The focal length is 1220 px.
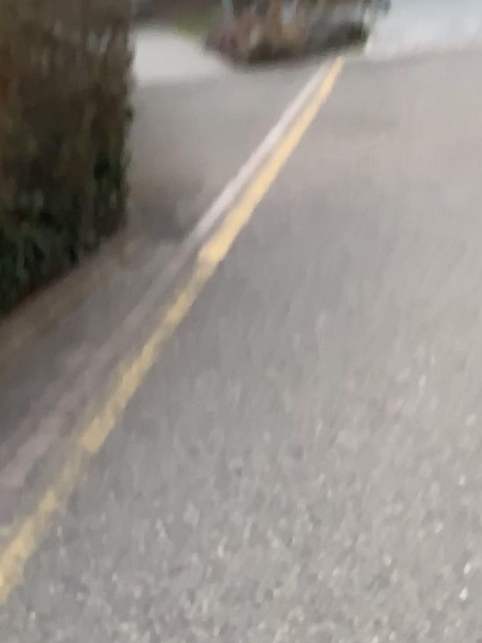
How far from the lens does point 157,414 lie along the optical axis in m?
3.88

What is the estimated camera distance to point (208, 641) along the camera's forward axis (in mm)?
2594

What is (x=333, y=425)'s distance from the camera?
11.9 feet

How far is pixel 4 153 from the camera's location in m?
4.70

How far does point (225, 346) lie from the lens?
440 cm

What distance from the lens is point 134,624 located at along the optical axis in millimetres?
2694

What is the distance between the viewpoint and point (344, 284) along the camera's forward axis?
4.91 meters

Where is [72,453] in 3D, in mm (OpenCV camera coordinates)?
(-509, 402, 3656)

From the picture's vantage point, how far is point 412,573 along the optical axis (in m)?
2.76

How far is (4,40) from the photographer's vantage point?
14.8ft
